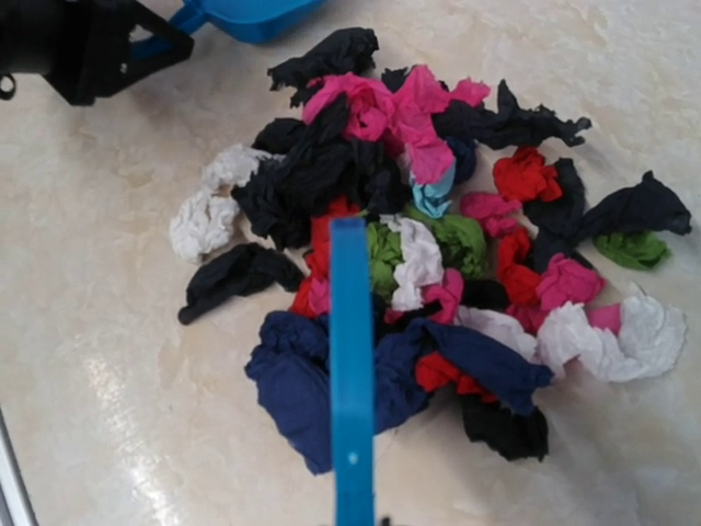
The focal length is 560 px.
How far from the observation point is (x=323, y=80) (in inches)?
13.53

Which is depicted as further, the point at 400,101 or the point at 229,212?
the point at 229,212

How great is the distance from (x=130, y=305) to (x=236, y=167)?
105 millimetres

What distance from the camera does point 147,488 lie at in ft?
0.904

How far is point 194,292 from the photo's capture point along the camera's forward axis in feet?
1.015

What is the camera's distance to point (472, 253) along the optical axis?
28.8cm

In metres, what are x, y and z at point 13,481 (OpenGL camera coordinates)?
(-0.191, -0.126, -0.281)

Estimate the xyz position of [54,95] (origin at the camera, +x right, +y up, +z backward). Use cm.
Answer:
(-23.6, 13.6, -41.2)

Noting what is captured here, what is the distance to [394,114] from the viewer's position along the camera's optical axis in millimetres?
302

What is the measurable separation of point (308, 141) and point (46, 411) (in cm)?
21.7

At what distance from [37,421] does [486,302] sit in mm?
265

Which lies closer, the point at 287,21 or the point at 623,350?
the point at 623,350

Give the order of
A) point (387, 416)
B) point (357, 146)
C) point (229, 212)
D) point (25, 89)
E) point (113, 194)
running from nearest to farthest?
point (387, 416), point (357, 146), point (229, 212), point (113, 194), point (25, 89)

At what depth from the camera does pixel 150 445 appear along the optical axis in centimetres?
28.6

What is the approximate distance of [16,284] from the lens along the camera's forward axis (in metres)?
0.337

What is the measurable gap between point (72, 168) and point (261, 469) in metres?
0.252

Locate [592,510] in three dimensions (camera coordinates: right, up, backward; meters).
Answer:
(0.123, -0.122, -0.250)

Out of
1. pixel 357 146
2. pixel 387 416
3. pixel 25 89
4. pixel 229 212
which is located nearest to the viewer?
pixel 387 416

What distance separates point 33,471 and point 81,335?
0.278ft

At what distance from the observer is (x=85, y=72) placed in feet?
0.951

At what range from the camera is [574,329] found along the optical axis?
262mm

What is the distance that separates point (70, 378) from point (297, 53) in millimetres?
275
